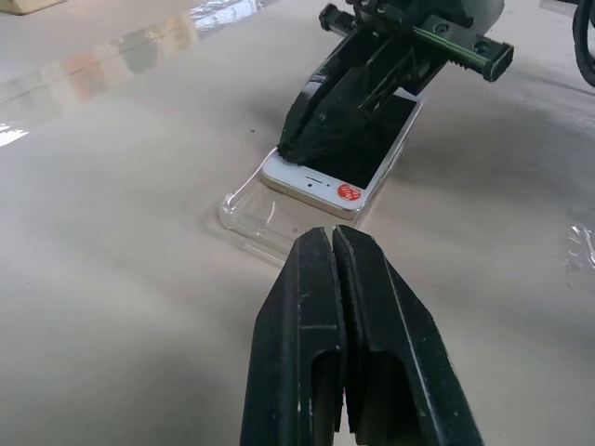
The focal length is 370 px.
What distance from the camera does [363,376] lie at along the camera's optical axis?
2.39 inches

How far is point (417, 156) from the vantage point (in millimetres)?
200

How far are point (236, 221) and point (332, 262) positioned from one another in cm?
9.2

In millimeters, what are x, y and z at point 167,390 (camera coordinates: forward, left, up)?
(104, 37, -47)

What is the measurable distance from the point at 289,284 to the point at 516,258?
12.6cm

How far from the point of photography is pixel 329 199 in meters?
0.165

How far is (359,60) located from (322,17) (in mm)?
61

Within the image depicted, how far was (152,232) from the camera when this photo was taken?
15.0cm

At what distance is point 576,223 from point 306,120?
13.7 centimetres

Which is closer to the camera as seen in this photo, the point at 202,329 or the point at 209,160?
the point at 202,329

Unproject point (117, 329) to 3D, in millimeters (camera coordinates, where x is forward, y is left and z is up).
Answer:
(119, 58, -34)

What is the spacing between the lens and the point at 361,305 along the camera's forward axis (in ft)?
0.211

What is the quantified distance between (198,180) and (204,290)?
6.4cm

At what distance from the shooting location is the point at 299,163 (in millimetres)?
177

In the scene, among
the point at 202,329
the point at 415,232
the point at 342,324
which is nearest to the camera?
the point at 342,324

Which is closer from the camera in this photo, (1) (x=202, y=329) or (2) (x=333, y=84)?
(1) (x=202, y=329)

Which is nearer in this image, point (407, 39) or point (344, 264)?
point (344, 264)

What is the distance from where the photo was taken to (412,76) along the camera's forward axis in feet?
0.573

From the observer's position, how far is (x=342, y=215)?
16.5cm

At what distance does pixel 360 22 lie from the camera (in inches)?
6.72

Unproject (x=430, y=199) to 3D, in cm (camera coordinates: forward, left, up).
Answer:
(17.7, -6.4, 1.2)

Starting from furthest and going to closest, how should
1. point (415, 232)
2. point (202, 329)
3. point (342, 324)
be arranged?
point (415, 232) > point (202, 329) > point (342, 324)

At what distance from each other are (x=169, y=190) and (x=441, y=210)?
0.126m
